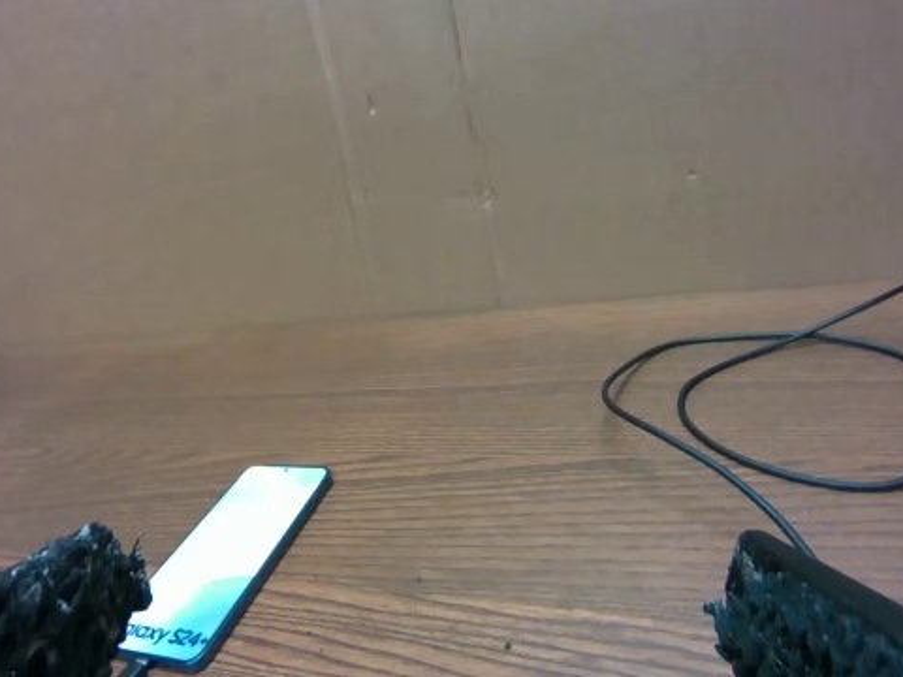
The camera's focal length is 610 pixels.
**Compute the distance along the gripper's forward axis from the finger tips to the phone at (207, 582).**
19.3 cm.

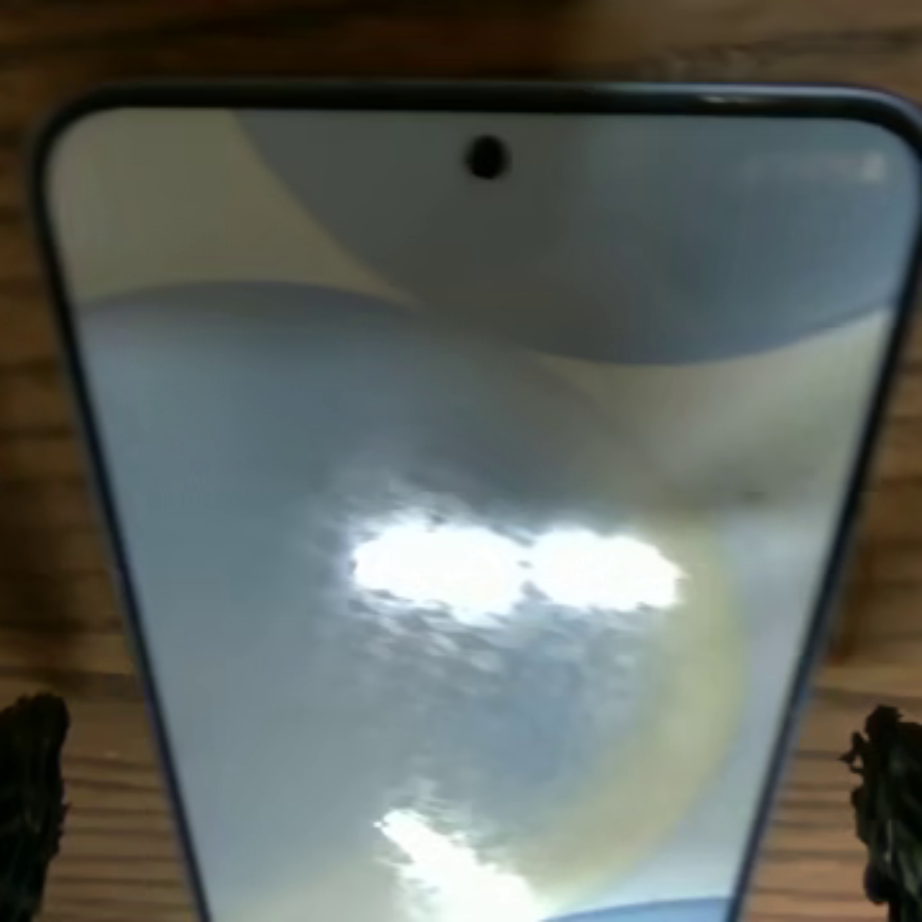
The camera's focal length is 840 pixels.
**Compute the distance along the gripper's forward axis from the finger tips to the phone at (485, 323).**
0.8 cm.

